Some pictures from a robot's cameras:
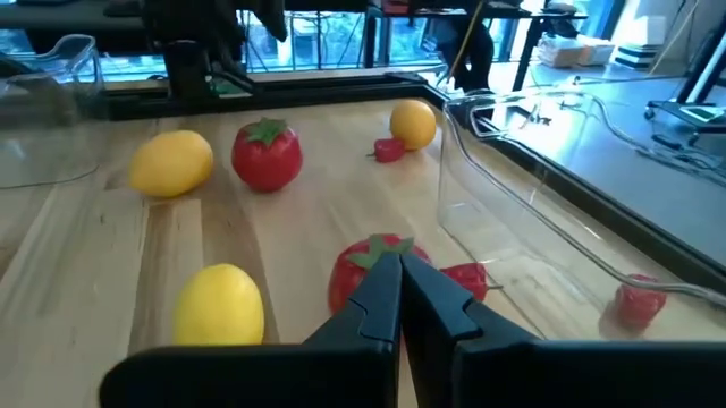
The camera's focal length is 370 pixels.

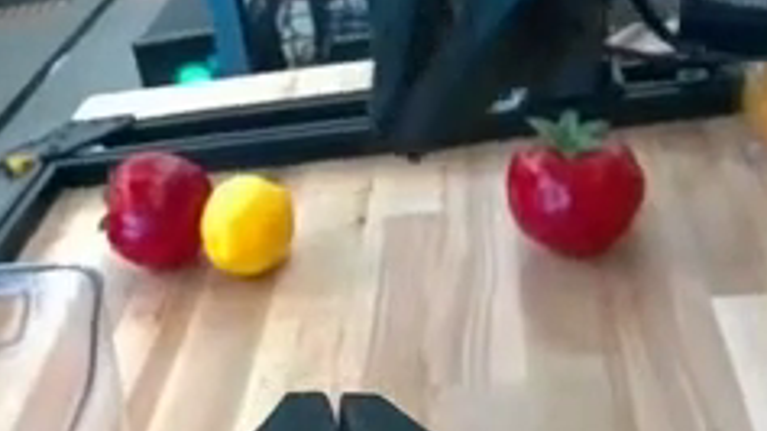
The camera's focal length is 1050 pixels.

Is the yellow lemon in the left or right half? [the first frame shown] left
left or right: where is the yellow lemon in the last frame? left
